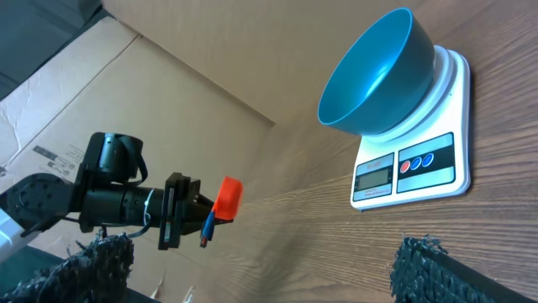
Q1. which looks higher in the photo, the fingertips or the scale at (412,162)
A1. The scale at (412,162)

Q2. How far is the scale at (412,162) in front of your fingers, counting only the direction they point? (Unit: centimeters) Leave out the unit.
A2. 19.8

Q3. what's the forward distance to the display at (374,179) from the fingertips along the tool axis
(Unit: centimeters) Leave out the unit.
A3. 22.9

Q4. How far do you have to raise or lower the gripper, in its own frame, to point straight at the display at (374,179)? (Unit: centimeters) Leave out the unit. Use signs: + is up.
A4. -10.6

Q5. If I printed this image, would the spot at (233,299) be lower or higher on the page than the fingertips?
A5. Lower

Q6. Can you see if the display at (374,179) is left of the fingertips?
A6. No

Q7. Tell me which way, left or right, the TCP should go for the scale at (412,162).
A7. right

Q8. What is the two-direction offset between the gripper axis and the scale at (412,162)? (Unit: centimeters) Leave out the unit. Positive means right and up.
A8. (16.1, -6.7)

